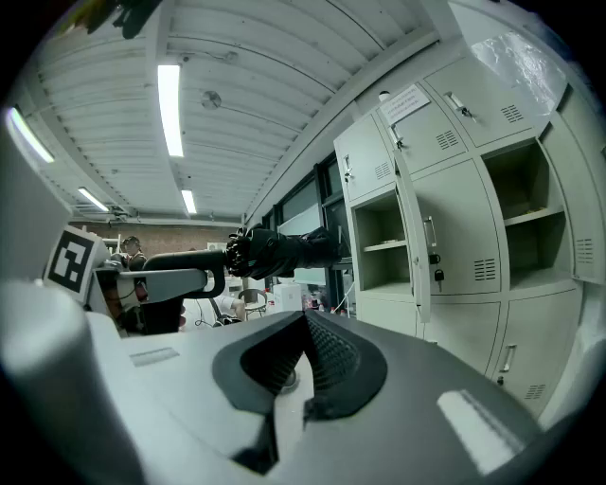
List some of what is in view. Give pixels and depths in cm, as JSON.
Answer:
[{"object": "umbrella", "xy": [280, 252], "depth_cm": 21.5}]

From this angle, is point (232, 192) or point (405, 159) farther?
point (232, 192)

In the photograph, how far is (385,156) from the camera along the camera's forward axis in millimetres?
509

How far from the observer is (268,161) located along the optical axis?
88.41 inches

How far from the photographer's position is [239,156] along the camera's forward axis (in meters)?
2.01

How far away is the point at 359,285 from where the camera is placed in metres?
0.63

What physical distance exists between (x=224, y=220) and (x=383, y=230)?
459.9 centimetres

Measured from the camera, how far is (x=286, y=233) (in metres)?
3.00

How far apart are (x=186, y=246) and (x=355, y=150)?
5011mm

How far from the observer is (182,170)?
1.97 metres

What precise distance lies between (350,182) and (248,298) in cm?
260.4

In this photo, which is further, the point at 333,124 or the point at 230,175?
the point at 230,175

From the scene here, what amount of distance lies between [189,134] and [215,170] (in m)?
0.91

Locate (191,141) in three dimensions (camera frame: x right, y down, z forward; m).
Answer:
(-1.587, -1.393, 1.453)

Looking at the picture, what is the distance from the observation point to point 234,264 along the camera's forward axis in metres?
0.19

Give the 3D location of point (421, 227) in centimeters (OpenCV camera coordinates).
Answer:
(24.5, -2.7, 25.0)

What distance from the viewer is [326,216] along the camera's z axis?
187.2 cm

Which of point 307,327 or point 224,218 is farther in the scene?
point 224,218
